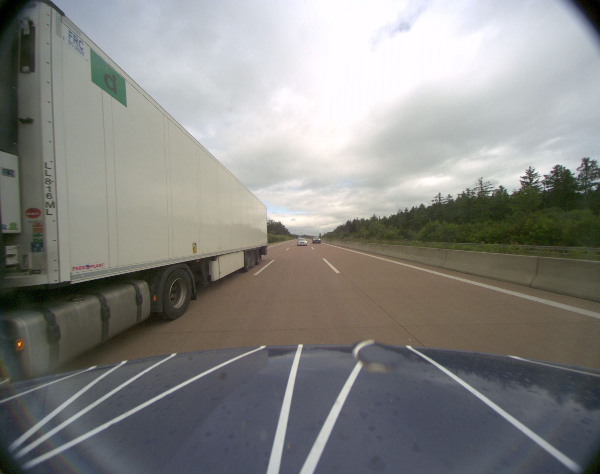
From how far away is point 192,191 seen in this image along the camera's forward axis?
4.86 meters

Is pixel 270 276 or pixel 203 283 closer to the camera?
pixel 203 283

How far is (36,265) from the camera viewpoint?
2.08m

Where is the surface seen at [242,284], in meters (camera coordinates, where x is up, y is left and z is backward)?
(-1.66, 2.15, -7.74)

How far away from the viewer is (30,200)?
208 centimetres

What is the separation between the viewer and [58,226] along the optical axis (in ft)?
7.28

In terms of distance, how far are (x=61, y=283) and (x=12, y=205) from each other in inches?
33.8

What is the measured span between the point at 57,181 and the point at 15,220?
1.91 feet

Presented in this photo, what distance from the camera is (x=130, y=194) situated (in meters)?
3.06

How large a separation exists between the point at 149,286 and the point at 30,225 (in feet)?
6.27

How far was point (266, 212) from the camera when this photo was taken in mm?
15551

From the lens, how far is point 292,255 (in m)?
18.9

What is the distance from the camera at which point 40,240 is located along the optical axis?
222cm

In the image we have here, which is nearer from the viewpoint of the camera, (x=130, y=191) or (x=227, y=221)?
(x=130, y=191)

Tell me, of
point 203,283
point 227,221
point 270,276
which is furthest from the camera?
point 270,276

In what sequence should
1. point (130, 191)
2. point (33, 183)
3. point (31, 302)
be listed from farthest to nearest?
point (130, 191)
point (33, 183)
point (31, 302)

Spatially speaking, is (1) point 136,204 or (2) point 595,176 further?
(2) point 595,176

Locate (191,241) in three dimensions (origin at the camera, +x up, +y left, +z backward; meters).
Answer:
(-0.05, 2.46, -4.71)

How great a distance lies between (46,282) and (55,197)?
891 millimetres

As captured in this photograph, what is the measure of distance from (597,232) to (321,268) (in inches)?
1790

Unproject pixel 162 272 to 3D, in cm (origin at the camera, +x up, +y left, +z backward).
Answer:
(-58, 247, -375)

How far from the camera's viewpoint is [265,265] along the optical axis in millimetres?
13116

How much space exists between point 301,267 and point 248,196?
457 centimetres
